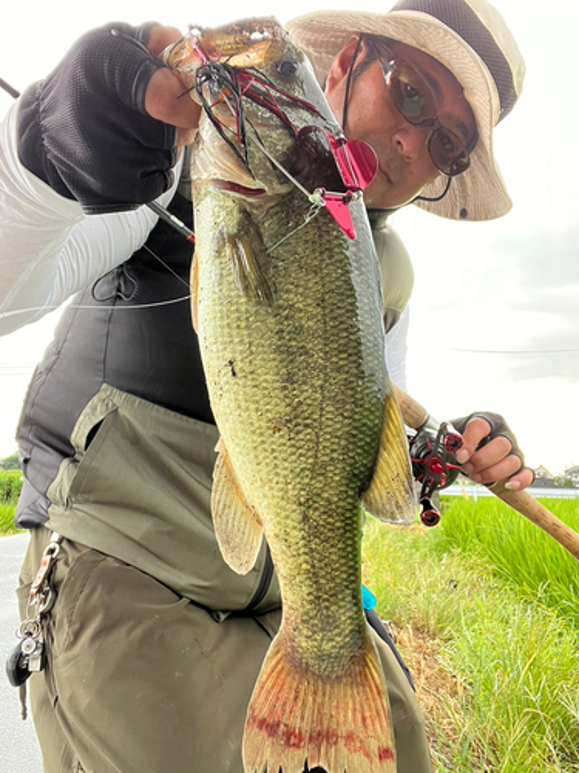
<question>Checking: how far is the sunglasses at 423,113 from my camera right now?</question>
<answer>0.686 m</answer>
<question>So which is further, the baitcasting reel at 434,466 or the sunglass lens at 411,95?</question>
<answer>The sunglass lens</answer>
